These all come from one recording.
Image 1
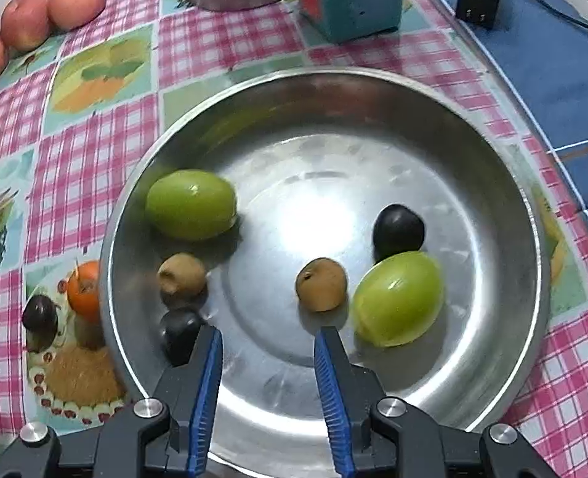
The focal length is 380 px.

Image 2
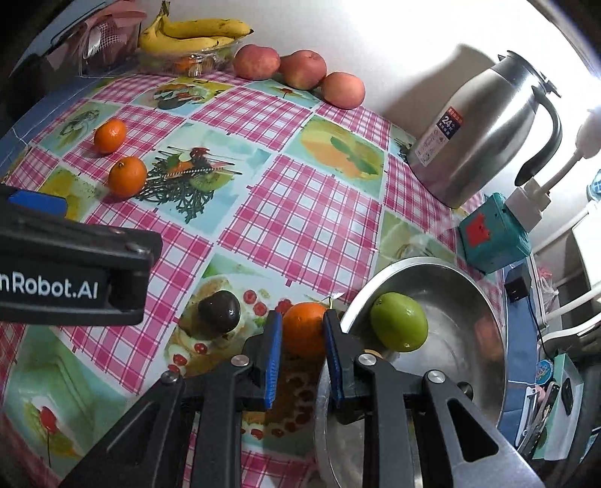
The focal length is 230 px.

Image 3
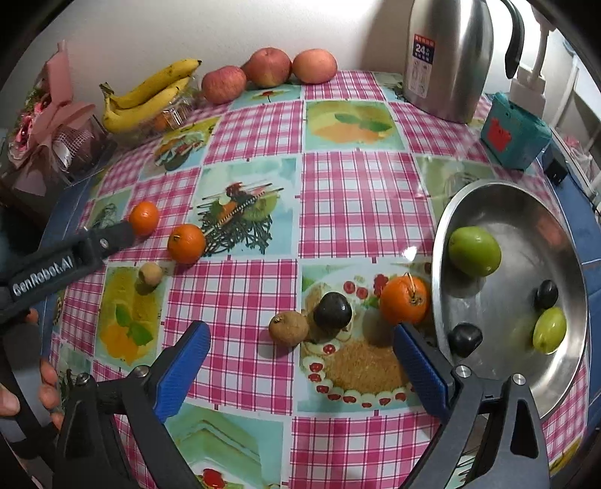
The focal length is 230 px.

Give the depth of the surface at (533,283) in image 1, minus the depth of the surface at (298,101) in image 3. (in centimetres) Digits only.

-12.4

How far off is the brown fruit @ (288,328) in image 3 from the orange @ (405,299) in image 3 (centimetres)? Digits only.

7.8

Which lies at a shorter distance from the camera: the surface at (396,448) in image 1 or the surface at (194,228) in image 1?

surface at (396,448) in image 1

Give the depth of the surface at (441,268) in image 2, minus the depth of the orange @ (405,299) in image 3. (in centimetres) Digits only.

4.5

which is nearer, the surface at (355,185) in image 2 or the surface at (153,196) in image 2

surface at (153,196) in image 2

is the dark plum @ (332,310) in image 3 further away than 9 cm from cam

yes

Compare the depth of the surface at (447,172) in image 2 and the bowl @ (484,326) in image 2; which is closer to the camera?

bowl @ (484,326) in image 2

